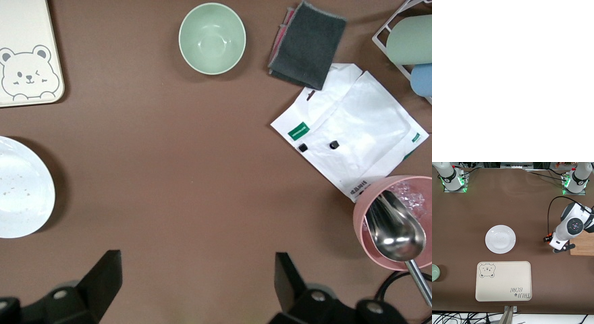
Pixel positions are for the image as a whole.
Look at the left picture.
The camera is separated from the metal spoon seen at (395, 230) by 53.5 centimetres.
In camera coordinates, the point at (406, 303) has a depth of 65.0 centimetres.
From the camera's viewpoint, the closer of the pale green bowl seen at (212, 38) and the point at (322, 230) is the pale green bowl seen at (212, 38).
Taking the point at (354, 54) as the reference, the point at (224, 276) is farther away by 10.2 centimetres.
The distance between the lens and the point at (10, 192) is 57.3 centimetres.
Seen from the camera, the point at (83, 177) lies at a depth of 57.2 centimetres.
The distance from the camera to the point at (117, 206) is 58.8 centimetres.
